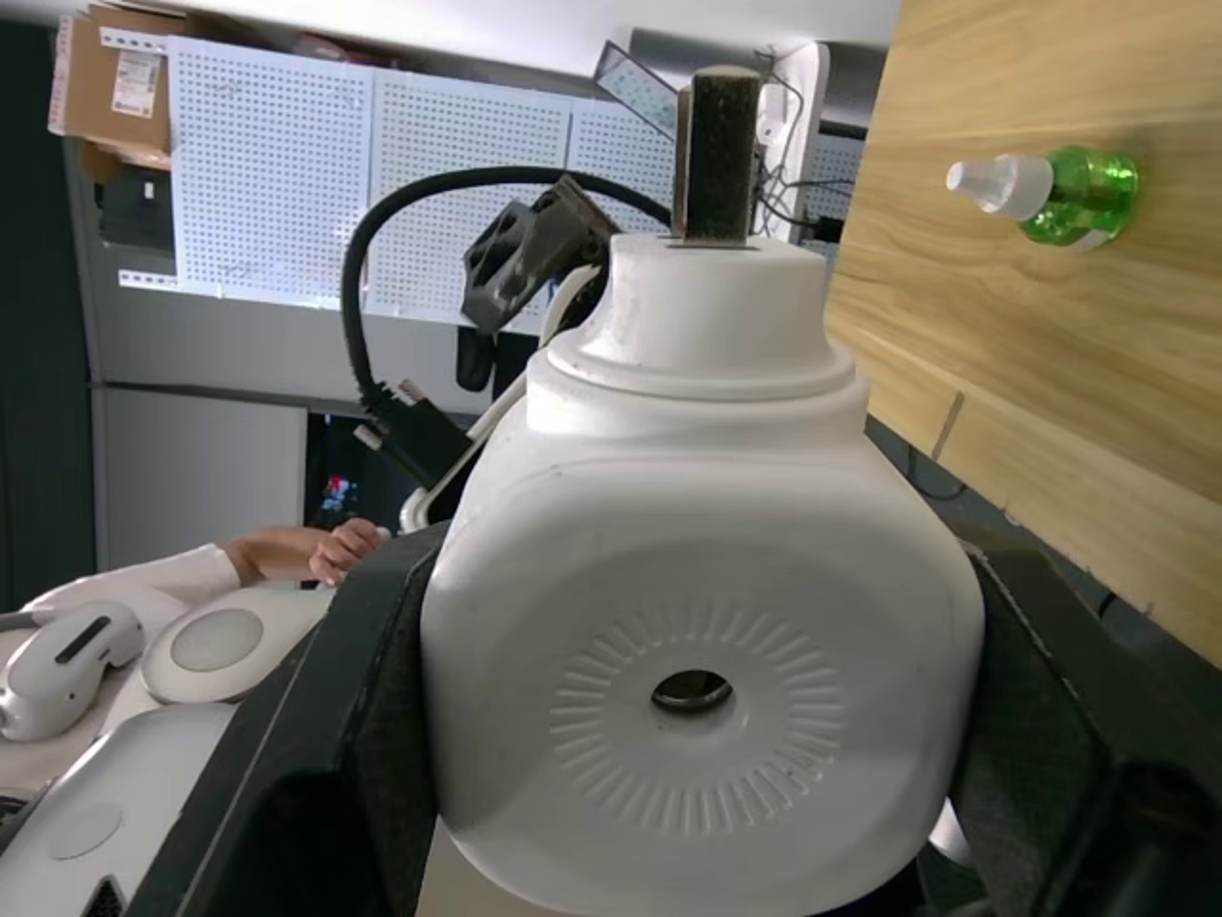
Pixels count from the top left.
Choose which is wider in reality, the white cap at (x=1012, y=186) or the green liquid bottle.

green liquid bottle

Using the wrist camera's axes, express the position of the white cap at (x=1012, y=186) relative to the green liquid bottle at (x=1072, y=195) as left/right, up/down and forward/back distances. I need it in centimetres.

2.9 to the left, 0.4 up, 0.1 back

